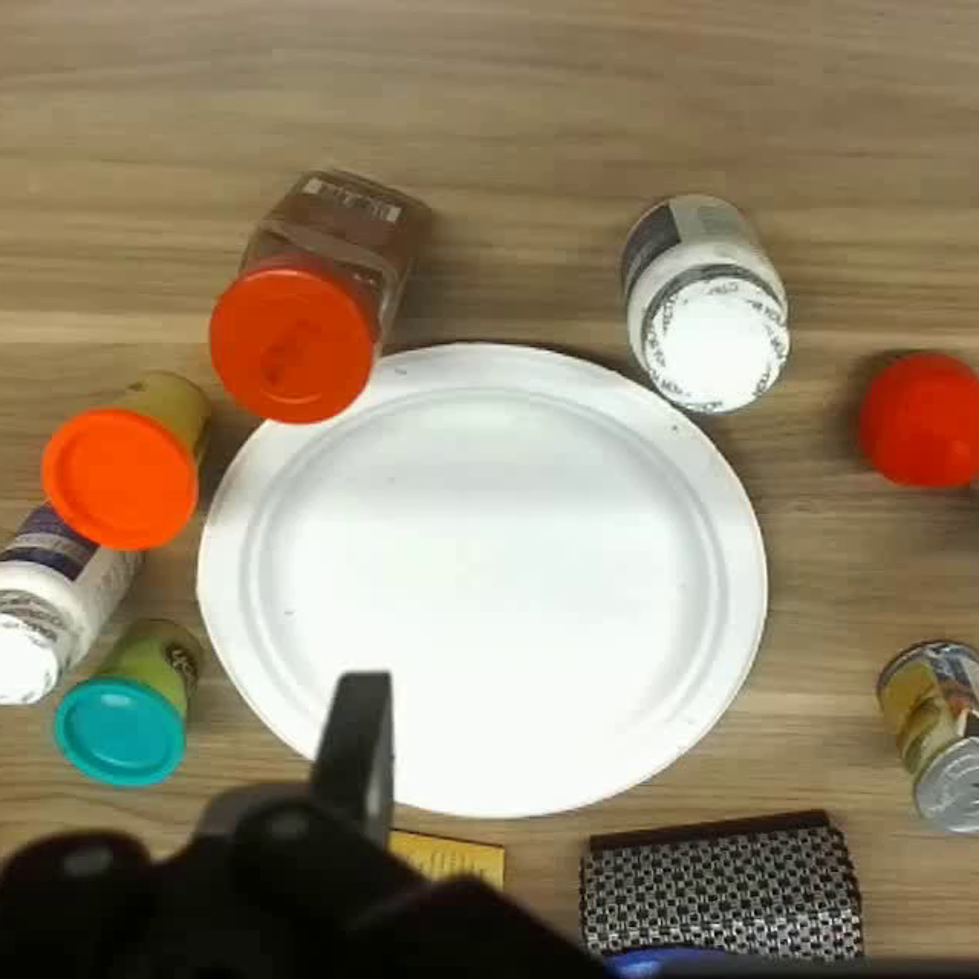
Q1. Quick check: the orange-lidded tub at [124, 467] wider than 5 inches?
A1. no

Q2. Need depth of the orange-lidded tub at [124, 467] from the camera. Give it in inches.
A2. 14.9 inches

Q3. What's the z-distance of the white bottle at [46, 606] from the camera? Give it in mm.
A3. 386 millimeters

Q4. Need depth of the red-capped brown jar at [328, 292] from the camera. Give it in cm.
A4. 28.8 centimeters

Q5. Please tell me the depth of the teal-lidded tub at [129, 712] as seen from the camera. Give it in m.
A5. 0.433 meters

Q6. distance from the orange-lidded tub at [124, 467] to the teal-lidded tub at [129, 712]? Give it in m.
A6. 0.107 meters

